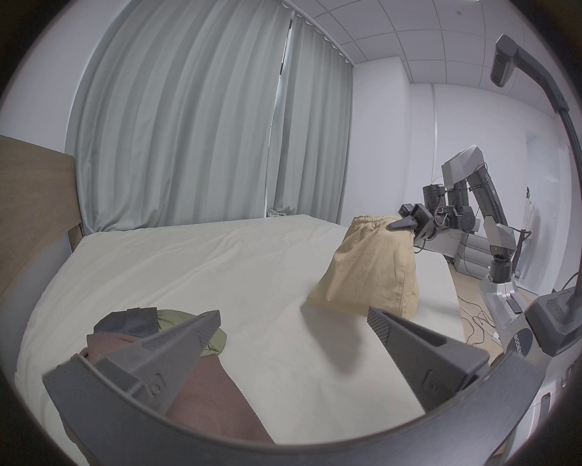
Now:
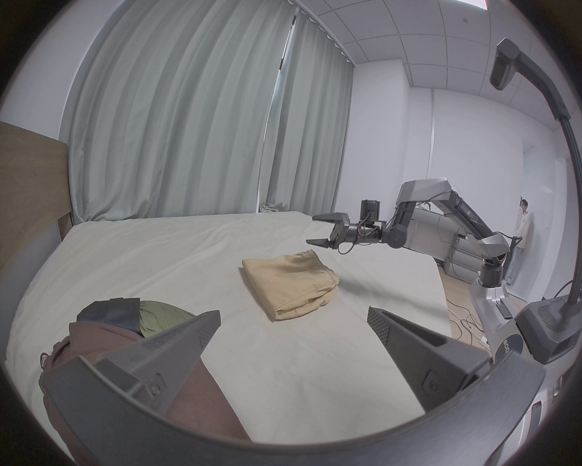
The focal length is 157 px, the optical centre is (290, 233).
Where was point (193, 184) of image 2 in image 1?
[201, 192]
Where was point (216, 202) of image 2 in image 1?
[224, 209]
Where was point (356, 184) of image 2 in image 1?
[363, 184]
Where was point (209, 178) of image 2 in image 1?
[216, 185]
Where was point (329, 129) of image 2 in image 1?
[332, 131]
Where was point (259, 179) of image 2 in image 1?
[266, 184]
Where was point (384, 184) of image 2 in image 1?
[392, 182]
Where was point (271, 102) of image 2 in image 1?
[274, 107]
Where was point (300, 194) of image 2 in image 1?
[307, 197]
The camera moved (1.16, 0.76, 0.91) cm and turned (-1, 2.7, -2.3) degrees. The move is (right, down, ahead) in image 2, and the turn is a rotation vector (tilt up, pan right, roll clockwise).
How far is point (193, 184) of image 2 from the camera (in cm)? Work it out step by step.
Match in image 1: (201, 192)
Lens distortion: too large to triangulate
Depth ≈ 99.2 cm
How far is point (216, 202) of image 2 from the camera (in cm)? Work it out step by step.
Match in image 1: (224, 209)
Lens distortion: small
With the camera's turn undone = (224, 209) rotated by (1, -2.7, 2.3) degrees = (216, 203)
Shift in y = 203 − 202 = 1 px, too small to triangulate
Depth ≈ 117.2 cm
